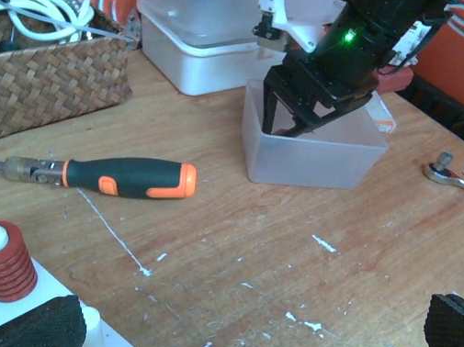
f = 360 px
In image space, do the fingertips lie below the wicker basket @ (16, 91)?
Yes.

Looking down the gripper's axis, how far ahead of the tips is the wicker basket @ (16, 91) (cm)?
26.3 cm.

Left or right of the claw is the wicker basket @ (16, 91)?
Left.

